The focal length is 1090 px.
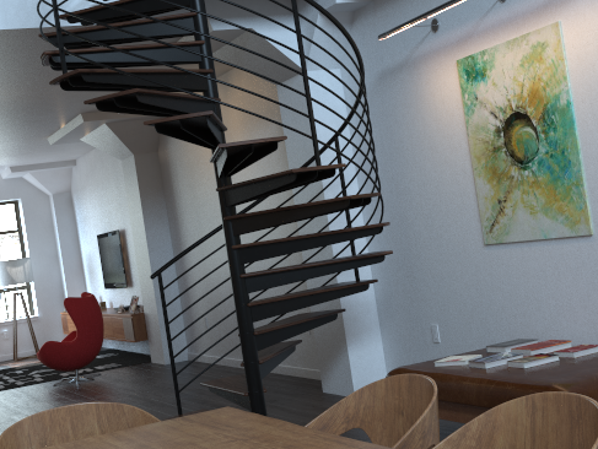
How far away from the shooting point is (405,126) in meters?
7.68

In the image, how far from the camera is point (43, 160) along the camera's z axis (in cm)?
1672

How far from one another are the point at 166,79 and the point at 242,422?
11.8 ft

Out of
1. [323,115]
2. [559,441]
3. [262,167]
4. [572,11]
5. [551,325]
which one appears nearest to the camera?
[559,441]

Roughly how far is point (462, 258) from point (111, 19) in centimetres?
282

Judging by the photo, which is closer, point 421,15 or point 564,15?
point 564,15

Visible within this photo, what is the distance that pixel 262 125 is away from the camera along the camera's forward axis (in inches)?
399

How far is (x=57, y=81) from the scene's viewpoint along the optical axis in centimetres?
640

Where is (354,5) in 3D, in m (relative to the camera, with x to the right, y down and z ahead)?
(0.41, -1.60, 7.92)

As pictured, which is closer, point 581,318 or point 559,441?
point 559,441

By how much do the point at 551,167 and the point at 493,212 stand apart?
2.32ft

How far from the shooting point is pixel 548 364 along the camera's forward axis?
5542 millimetres

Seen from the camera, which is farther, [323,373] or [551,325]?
[323,373]

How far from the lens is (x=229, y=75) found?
10.7 metres

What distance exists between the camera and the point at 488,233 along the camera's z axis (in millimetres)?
6879

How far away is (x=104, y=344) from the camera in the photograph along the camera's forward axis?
56.5 ft

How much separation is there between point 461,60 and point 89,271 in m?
11.7

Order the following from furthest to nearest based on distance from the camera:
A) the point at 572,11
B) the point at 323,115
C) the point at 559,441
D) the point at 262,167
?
the point at 262,167
the point at 323,115
the point at 572,11
the point at 559,441

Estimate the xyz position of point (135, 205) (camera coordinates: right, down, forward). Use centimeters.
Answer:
(-198, -23, 1338)

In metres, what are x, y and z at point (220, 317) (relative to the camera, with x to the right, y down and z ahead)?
(-0.85, 1.01, 11.97)

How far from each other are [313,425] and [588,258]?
2981 mm

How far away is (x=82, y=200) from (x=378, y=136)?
397 inches

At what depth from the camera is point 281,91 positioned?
29.0ft
